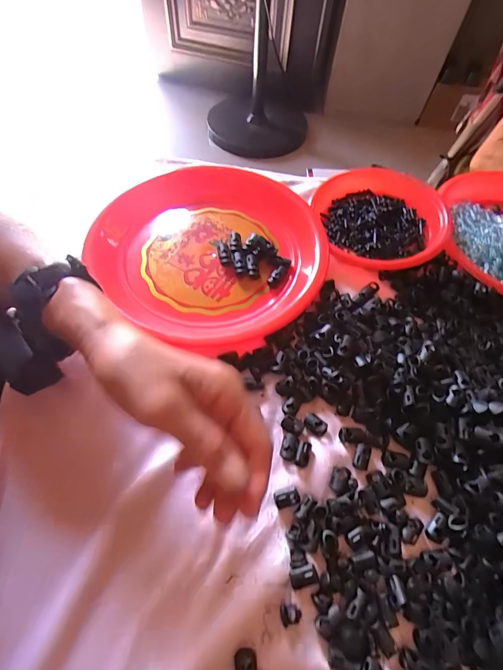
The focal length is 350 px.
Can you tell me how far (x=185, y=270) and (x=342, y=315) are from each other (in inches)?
6.94

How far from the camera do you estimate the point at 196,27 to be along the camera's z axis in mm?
1269

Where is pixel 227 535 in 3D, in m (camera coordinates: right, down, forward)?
(-0.018, 0.152, 0.262)

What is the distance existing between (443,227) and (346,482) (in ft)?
0.968

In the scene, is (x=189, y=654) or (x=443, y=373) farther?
(x=443, y=373)

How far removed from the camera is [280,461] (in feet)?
0.959

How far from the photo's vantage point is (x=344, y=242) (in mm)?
414

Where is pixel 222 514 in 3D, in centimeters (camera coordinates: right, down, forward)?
(-1.8, 10.9, 20.9)

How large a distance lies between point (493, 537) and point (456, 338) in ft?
0.584

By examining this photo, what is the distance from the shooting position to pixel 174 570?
0.825 feet

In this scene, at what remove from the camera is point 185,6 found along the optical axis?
1184 mm

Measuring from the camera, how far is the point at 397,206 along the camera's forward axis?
16.86 inches

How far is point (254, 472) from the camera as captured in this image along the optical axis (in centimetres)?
20.0

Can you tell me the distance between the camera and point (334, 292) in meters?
0.372

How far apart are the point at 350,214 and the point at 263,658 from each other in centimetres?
43.4

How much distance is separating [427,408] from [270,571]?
178 mm

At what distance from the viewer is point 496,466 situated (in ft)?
0.893

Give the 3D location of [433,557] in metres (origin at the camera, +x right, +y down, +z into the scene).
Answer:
(0.135, 0.165, 0.256)

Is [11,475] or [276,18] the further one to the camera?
[276,18]

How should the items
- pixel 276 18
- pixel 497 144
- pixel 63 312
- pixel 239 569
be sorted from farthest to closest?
pixel 276 18 → pixel 497 144 → pixel 239 569 → pixel 63 312

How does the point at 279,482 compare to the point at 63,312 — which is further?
the point at 279,482

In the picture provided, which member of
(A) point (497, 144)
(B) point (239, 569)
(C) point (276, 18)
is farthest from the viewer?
(C) point (276, 18)

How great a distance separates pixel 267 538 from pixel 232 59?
1.673 m
